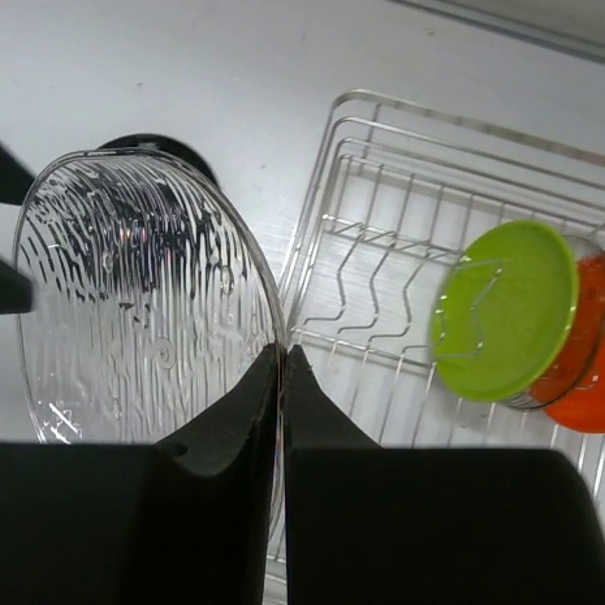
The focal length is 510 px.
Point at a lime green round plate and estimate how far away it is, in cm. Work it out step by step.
Position in the image: (504, 312)
Endpoints: (463, 395), (547, 226)
Span in pixels = √((547 - 463)² + (395 - 226)²) = 189 px
Real span ≈ 14.6 cm
Depth = focal length · real span / span in pixels = 510 · 14.6 / 189 = 39.4 cm
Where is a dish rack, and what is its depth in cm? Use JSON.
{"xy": [411, 181], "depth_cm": 50.0}
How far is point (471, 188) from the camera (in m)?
0.500
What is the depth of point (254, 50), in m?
0.517
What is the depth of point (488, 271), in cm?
42.5
